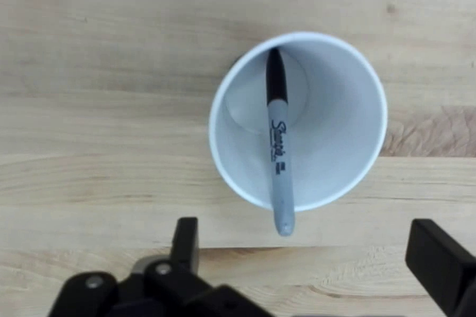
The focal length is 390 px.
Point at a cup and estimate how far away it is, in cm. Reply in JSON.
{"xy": [336, 93], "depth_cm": 23.4}
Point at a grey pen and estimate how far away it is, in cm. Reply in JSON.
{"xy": [277, 91], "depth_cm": 23.6}
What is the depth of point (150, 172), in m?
0.306
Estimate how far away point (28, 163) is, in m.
0.296
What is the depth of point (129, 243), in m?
0.334
